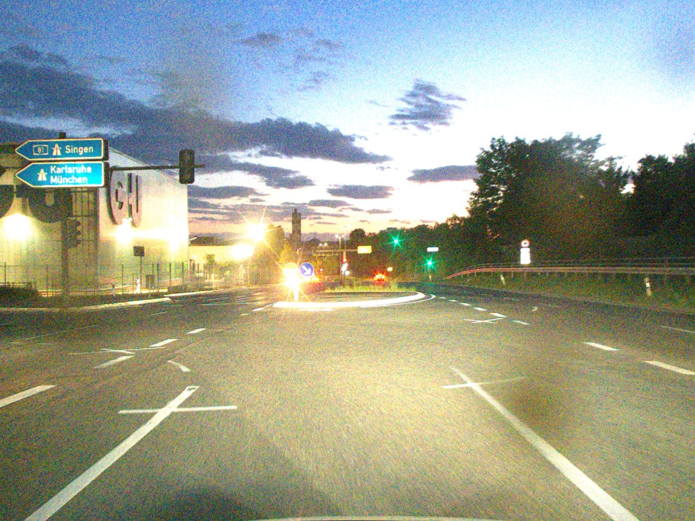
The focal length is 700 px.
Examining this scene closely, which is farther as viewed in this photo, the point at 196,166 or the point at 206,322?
the point at 196,166

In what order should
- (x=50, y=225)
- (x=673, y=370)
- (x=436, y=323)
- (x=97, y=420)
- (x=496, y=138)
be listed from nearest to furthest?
(x=97, y=420), (x=673, y=370), (x=436, y=323), (x=50, y=225), (x=496, y=138)

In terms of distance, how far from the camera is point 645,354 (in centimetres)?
1267

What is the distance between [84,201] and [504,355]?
5132 cm

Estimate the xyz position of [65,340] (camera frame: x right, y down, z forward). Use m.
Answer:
(-6.43, 1.74, 16.02)

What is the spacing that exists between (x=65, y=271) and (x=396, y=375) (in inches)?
2077

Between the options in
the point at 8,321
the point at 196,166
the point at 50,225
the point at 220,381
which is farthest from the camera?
the point at 50,225

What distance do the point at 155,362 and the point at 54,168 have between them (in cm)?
2032

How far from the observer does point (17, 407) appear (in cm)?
791

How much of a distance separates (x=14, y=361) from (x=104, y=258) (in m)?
48.2

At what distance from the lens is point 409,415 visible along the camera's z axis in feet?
24.4

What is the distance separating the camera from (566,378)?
32.7 feet

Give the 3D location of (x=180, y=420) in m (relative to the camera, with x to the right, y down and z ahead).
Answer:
(-1.71, 1.56, 7.17)

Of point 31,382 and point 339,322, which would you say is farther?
point 339,322

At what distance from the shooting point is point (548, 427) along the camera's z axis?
274 inches

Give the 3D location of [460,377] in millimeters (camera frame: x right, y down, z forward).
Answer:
(1624, 1593, 10072)

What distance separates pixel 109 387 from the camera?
9019mm

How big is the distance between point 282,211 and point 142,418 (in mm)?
21615

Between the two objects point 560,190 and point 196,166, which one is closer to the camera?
point 196,166

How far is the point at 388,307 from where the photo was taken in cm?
2601

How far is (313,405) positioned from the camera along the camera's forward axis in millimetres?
7936

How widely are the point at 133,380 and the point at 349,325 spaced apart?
977cm

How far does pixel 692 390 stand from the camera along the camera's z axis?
352 inches
